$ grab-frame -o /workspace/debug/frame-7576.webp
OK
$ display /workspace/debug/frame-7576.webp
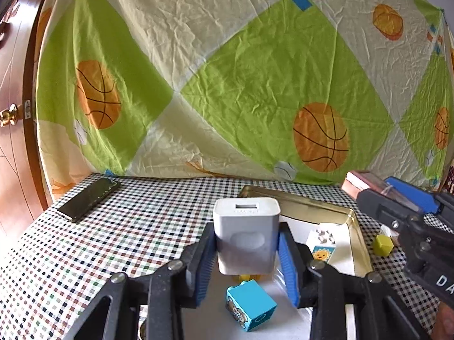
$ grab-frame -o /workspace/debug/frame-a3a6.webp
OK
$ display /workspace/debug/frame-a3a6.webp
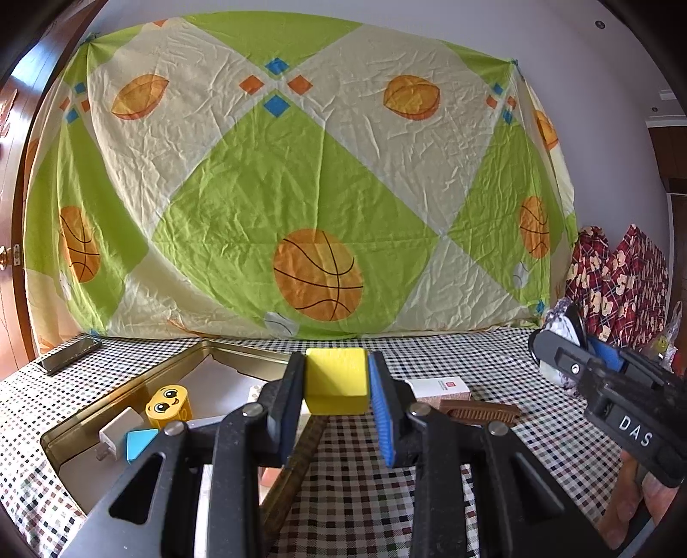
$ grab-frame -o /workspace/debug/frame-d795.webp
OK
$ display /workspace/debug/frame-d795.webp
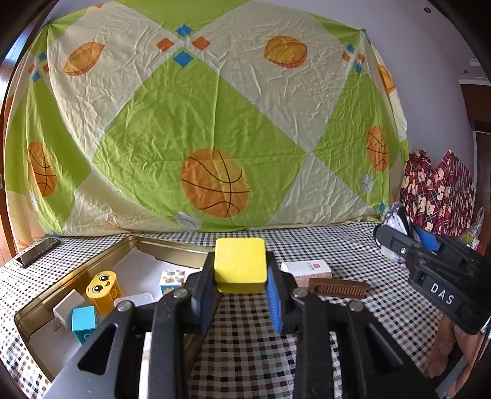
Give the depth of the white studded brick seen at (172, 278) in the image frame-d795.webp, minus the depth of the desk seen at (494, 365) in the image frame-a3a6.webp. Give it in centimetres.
-16.8 cm
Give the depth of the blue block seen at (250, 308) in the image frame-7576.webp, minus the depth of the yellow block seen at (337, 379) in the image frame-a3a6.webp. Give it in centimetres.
4.1 cm
